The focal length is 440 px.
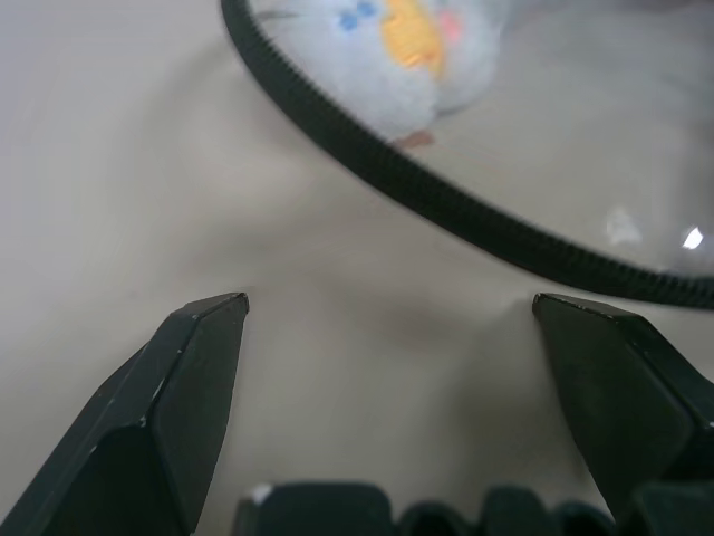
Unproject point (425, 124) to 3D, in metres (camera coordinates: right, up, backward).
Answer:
(0.020, 0.043, -0.129)

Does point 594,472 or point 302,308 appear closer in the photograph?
point 594,472

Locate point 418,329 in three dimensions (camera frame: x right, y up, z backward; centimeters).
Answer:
(1.4, -1.4, -10.0)

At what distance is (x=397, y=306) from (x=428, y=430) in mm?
28

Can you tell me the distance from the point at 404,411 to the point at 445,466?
0.043 ft

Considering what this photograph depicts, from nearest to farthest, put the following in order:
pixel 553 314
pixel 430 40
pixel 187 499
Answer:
1. pixel 187 499
2. pixel 553 314
3. pixel 430 40

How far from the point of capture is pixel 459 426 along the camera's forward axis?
91 millimetres

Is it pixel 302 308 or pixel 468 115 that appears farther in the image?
pixel 468 115

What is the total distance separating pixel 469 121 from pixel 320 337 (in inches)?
3.33

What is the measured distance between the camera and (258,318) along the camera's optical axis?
10.2 centimetres

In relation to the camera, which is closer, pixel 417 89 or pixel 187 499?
pixel 187 499

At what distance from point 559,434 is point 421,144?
8.4 centimetres

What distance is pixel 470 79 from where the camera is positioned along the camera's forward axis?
0.435 ft

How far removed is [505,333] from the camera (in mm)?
100

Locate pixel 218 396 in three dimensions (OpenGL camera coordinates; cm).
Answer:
(-2.4, -2.3, -7.8)

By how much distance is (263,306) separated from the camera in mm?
103

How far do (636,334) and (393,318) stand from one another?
0.048 meters

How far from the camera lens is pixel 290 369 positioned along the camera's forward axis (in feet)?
0.317

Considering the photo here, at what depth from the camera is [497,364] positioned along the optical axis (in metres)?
0.097

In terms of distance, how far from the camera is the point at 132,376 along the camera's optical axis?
64 mm

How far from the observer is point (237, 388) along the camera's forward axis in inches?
3.75

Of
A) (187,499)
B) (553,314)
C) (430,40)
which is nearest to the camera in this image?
(187,499)
